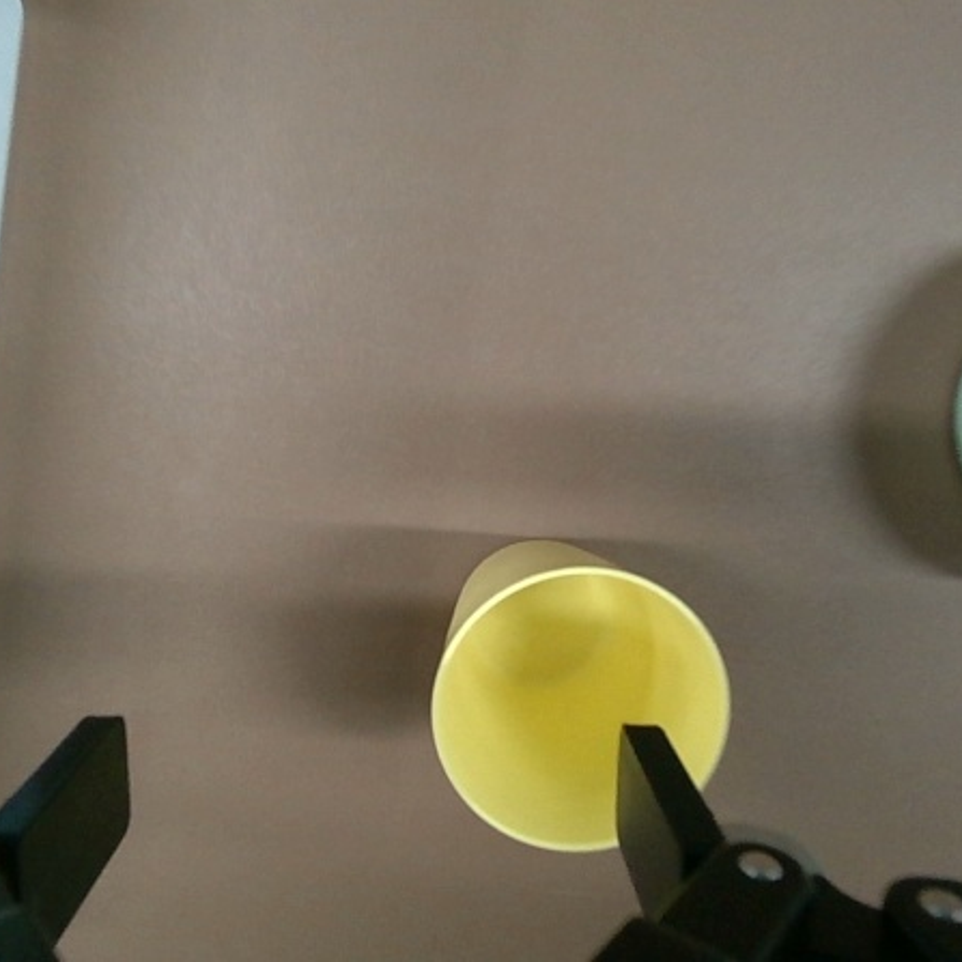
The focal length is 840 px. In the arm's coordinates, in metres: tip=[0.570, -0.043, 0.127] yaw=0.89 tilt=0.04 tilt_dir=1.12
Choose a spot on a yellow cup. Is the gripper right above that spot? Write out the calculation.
Yellow cup: at (564, 651)
Spot straight below the gripper: (383, 603)
Error right in the image ≈ 0.064 m
Error up in the image ≈ -0.019 m
Image right, in the arm's axes = (cos(yaw), sin(yaw)) = (cos(0.89), sin(0.89)) = (0.629, 0.777)
Image up, in the arm's axes = (-sin(yaw), cos(yaw)) = (-0.777, 0.629)
Move = error right · image right + error up · image up = 0.064 · (0.629, 0.777) + (-0.019) · (-0.777, 0.629) = (0.055, 0.038) m
Target = tip + move = (0.570, -0.043) + (0.055, 0.038) = (0.625, -0.005) m
Distance to move = √(0.055² + 0.038²) = 0.067 m
Lined up (within 0.02 m)? 0.067 ≥ 0.02, so no
